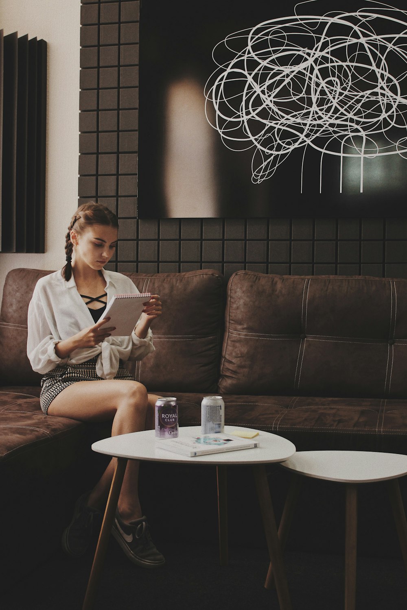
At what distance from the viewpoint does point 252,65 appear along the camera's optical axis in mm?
3096

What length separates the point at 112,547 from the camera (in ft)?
6.97

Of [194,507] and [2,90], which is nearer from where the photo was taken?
[194,507]

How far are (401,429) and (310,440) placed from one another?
0.32 metres

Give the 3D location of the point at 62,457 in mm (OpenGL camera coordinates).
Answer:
(-499, -538, -2020)

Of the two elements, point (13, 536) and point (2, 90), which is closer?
point (13, 536)

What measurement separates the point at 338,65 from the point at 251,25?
0.53 metres

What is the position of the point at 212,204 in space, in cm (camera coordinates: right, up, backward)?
(5, 56, -316)

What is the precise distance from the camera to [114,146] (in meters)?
3.29

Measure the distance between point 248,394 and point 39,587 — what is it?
1266mm

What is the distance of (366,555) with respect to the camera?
6.69 feet

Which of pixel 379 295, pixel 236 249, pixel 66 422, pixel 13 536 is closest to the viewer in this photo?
pixel 13 536

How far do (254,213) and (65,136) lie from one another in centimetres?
123

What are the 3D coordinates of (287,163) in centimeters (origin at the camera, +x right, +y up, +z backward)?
(45, 76, -308)

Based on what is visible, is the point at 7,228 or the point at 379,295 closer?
the point at 379,295

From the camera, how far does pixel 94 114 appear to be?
3311 mm

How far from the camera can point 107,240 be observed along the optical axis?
2.40 meters

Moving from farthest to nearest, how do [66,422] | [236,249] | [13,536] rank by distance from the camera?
[236,249] → [66,422] → [13,536]

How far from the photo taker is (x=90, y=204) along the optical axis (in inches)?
96.3

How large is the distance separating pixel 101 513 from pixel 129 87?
2.34 m

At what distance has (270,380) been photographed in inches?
106

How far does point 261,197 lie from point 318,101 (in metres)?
0.58

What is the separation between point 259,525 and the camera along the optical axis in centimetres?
210
